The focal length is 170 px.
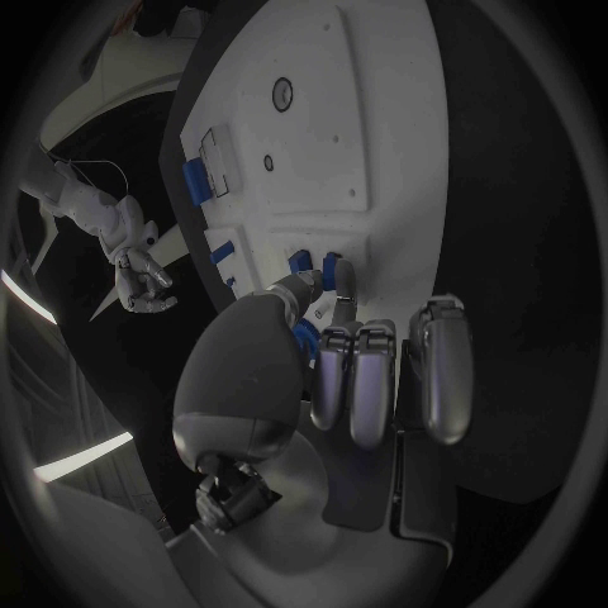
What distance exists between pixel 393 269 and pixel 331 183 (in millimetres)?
68

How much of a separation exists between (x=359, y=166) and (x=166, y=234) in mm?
1692

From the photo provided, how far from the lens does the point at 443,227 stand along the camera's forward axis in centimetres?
8.2

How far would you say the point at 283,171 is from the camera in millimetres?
128

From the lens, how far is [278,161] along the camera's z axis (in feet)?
0.412

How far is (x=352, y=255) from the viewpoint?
0.128m

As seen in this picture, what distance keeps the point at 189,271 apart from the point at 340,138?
5.321ft

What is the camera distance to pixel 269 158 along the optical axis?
13.0cm

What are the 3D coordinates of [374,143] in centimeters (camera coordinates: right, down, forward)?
(4.2, -8.0, 8.3)

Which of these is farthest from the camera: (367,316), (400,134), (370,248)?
(367,316)

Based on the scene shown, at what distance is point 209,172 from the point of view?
0.192 meters

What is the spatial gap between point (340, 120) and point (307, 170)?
0.040m

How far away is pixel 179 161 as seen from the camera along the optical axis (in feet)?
0.956

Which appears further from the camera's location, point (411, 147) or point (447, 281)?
point (447, 281)

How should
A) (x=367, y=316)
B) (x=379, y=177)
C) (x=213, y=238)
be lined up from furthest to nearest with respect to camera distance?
(x=213, y=238) > (x=367, y=316) > (x=379, y=177)

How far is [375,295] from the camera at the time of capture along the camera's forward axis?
142mm

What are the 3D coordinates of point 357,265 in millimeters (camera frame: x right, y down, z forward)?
(40, -25, 129)

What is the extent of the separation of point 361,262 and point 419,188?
0.060 meters

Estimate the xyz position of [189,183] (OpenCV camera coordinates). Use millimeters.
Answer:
(-184, -154, 206)

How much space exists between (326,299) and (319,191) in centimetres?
9.4

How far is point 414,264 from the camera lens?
0.105 metres

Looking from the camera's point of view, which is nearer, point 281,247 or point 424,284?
point 424,284

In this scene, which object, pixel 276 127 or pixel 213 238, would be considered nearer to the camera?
pixel 276 127
